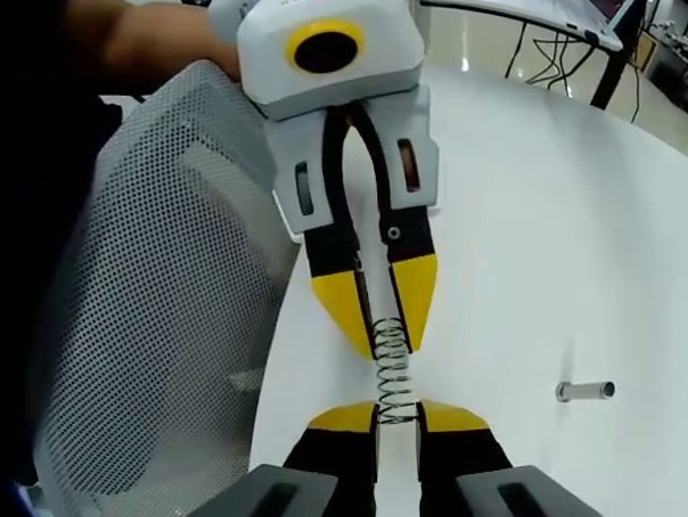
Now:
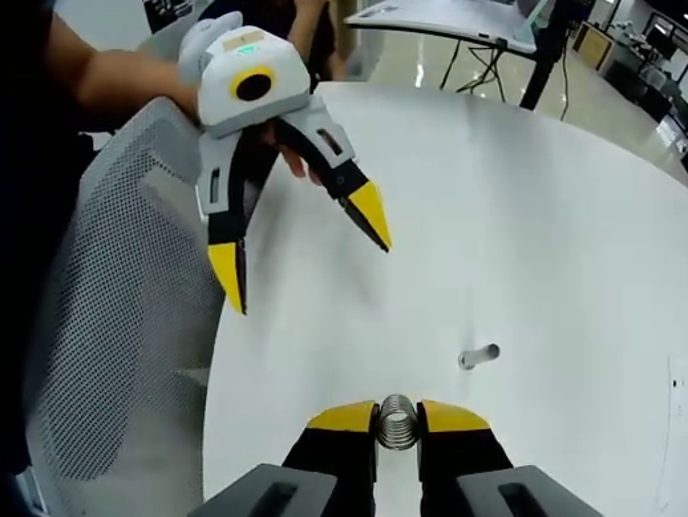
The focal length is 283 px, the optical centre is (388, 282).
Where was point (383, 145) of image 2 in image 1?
[467, 134]
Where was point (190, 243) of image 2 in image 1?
[240, 232]
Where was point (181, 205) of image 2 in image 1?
[229, 189]
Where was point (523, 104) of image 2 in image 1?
[595, 102]
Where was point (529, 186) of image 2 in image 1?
[615, 195]
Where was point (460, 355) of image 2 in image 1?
[558, 386]
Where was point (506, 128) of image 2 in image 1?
[586, 128]
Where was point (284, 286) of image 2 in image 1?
hidden
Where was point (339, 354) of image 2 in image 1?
[426, 378]
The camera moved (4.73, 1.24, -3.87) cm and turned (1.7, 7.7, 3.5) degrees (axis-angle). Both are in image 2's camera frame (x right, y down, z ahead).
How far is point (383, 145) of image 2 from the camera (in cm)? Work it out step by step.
In image 1: (467, 134)
Lens distortion: too large to triangulate
Depth ≈ 33.7 cm
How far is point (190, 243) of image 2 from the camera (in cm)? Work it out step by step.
In image 1: (240, 232)
Lens distortion: too large to triangulate
Depth ≈ 24.6 cm
